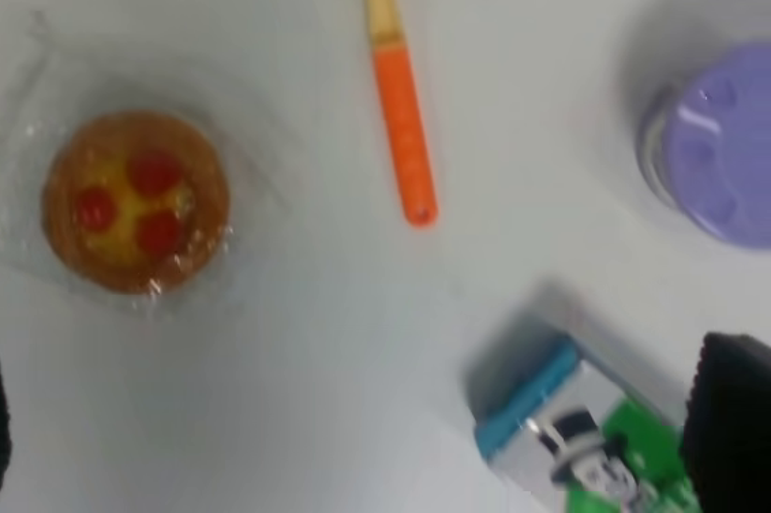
How distant is the spatula at (385, 37) from the gripper fingertips?
a) 12.2 inches
b) 8.5 inches
c) 17.6 inches
b
